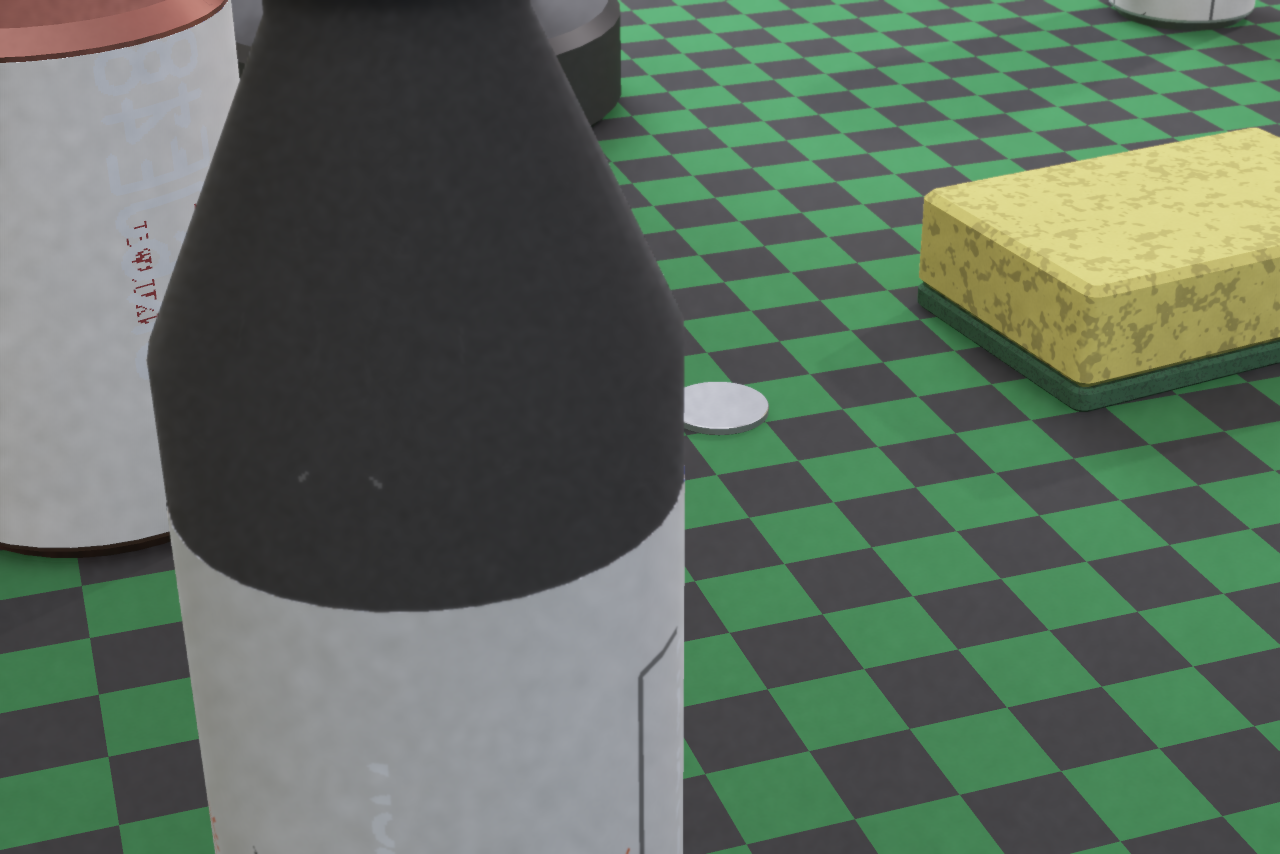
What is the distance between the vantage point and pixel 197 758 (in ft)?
1.104

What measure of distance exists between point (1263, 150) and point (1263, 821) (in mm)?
242

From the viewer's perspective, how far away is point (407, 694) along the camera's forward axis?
194 millimetres

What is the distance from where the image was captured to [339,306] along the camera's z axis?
0.180 m

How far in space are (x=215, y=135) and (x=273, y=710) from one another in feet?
0.651

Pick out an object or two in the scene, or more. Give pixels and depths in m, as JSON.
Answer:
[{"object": "sponge", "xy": [1116, 267], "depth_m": 0.443}]

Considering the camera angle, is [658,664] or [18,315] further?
[18,315]

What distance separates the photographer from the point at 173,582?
386 mm

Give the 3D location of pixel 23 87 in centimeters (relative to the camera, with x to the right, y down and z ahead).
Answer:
(-10.9, -6.0, 34.4)

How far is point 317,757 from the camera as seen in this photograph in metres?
0.200

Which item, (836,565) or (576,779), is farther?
(836,565)

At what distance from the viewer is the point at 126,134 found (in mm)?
356

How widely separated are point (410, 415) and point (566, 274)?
21 mm

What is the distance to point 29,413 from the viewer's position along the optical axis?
37.4 cm

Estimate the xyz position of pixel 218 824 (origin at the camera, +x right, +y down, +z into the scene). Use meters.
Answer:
(-0.048, 0.045, 0.220)

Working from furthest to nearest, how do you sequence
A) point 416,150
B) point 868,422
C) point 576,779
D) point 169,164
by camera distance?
point 868,422 > point 169,164 > point 576,779 > point 416,150

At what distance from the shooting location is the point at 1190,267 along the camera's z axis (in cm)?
44.3

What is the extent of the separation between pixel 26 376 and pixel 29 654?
0.053m
